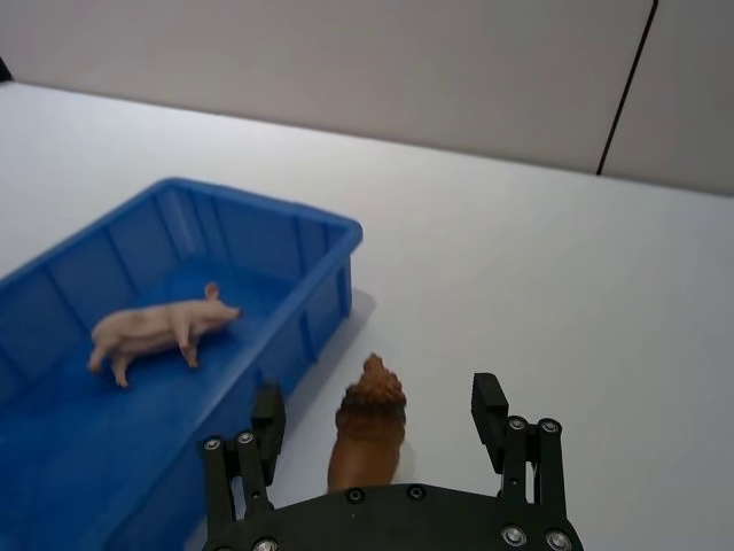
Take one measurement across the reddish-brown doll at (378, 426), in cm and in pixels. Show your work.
Real size ≈ 3.3 cm
Edge pixels: (335, 420), (405, 430)
Size in pixels = √((405 − 335)² + (430 − 420)²) = 71 px
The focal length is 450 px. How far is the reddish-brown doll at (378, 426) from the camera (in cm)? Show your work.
Distance = focal length × real size / size in pixels = 450 × 3.3 / 71 = 20.9 cm
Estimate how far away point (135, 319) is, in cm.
29.2
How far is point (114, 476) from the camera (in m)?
0.25
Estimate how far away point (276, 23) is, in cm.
53.9
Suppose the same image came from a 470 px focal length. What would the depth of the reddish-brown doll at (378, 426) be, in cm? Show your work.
Distance = focal length × real size / size in pixels = 470 × 3.3 / 71 = 21.8 cm
